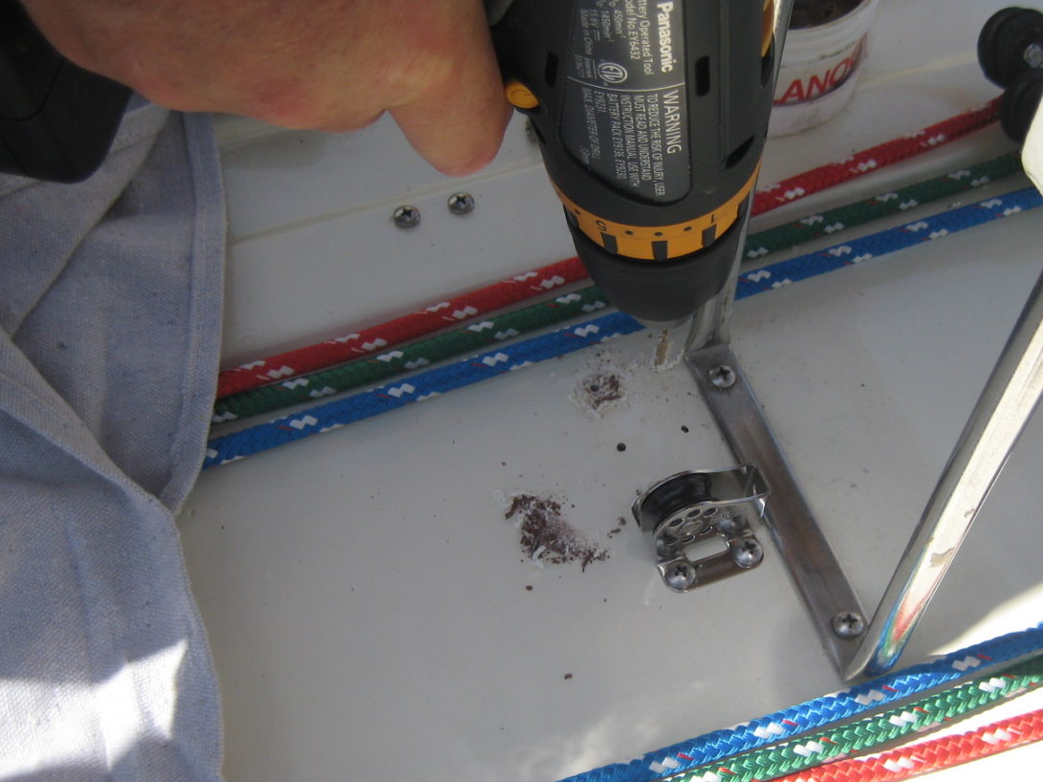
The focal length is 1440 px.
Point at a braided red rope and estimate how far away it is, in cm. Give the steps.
Location: (575, 266)
Opposite edges: (223, 393), (993, 118)
Size in pixels = √((993 − 223)² + (393 − 118)²) = 818 px
True size ≈ 29.5 cm
Distance = focal length × true size / size in pixels = 1440 × 29.5 / 818 = 51.9 cm
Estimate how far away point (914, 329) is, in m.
0.518
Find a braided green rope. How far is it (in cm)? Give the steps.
Location: (593, 296)
Opposite edges: (213, 418), (1016, 164)
Size in pixels = √((1016 − 213)² + (418 − 164)²) = 842 px
True size ≈ 30.0 cm
Distance = focal length × true size / size in pixels = 1440 × 30.0 / 842 = 51.3 cm
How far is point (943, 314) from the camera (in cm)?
52.0
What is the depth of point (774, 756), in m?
0.437
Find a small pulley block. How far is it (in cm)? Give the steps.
Location: (703, 523)
Opposite edges: (658, 553), (766, 484)
Size in pixels = √((766 − 658)² + (553 − 484)²) = 128 px
True size ≈ 4.2 cm
Distance = focal length × true size / size in pixels = 1440 × 4.2 / 128 = 47.2 cm
